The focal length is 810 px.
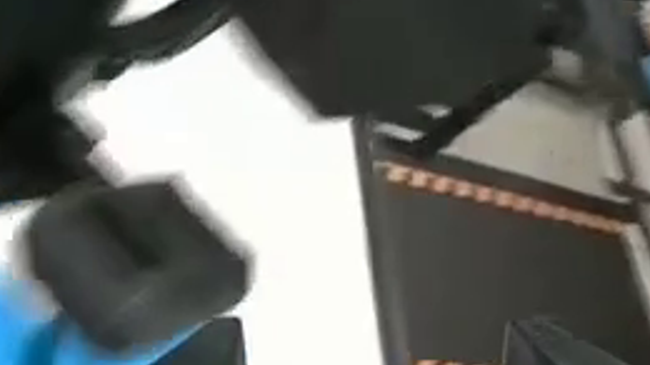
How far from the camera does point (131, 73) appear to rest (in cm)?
43.9

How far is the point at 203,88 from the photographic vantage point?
46.3 centimetres

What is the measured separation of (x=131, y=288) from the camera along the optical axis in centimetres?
15.9

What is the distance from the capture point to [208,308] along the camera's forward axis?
173 mm

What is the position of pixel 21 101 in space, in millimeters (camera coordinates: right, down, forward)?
(-74, -20, 195)

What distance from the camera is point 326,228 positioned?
0.460 metres

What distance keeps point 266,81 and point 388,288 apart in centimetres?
14.7

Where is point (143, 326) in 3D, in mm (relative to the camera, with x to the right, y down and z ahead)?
(-36, 29, 160)

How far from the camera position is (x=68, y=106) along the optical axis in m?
0.200

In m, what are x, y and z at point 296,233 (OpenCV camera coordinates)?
(-0.016, 0.028, 0.444)

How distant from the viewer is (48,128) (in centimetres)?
19.6

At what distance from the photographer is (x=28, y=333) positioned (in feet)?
1.092

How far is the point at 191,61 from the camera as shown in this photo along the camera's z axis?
1.540ft
